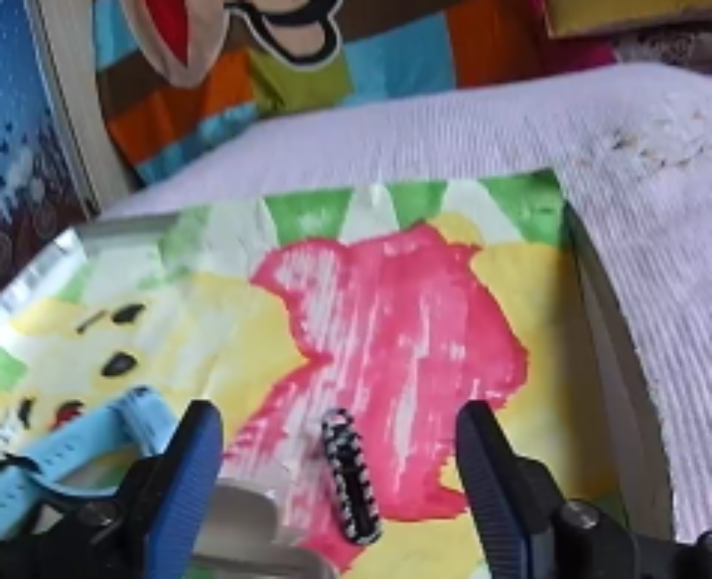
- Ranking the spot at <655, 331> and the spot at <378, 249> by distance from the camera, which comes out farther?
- The spot at <378, 249> is farther.
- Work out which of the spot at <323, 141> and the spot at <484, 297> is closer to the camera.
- The spot at <484, 297>, I think.
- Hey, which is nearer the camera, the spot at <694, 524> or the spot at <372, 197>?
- The spot at <694, 524> sits closer.
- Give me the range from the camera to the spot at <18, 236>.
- That's 947 mm.
